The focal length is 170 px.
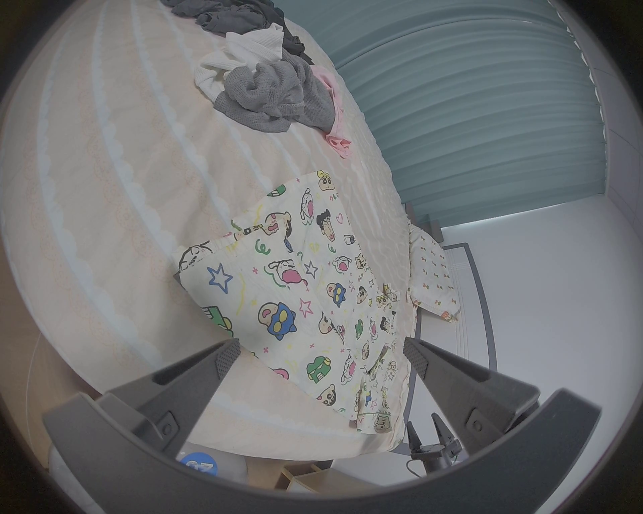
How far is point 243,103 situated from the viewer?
0.176 m

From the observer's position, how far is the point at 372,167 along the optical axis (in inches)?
29.12

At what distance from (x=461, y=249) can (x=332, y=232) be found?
1412 mm

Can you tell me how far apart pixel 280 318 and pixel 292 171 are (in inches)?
9.18

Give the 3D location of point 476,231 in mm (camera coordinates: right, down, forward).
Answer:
(1409, -229, 1224)

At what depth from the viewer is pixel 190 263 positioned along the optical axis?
4.97 inches

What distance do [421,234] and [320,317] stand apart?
1179 millimetres

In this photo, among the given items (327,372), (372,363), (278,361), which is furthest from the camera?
(372,363)

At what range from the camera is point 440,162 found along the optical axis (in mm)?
1147

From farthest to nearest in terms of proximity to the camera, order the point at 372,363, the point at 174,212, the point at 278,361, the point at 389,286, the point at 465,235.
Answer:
1. the point at 465,235
2. the point at 389,286
3. the point at 372,363
4. the point at 278,361
5. the point at 174,212

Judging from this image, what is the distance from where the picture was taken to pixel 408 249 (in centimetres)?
100.7

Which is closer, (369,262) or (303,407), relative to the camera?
(303,407)

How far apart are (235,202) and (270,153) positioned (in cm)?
11.5

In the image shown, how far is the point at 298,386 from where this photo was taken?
209mm

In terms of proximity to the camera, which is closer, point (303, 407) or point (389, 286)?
point (303, 407)

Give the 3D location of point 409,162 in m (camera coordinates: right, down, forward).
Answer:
(0.753, -0.805, 1.258)

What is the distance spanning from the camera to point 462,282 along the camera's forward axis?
98.4 cm

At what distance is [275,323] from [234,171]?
7.74 inches

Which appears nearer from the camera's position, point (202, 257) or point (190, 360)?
point (190, 360)

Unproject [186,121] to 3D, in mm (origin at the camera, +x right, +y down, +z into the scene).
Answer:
(-163, -166, 144)

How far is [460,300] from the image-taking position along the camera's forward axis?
91.2 cm

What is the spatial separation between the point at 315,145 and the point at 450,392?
44.9 cm

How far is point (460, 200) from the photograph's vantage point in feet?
4.241
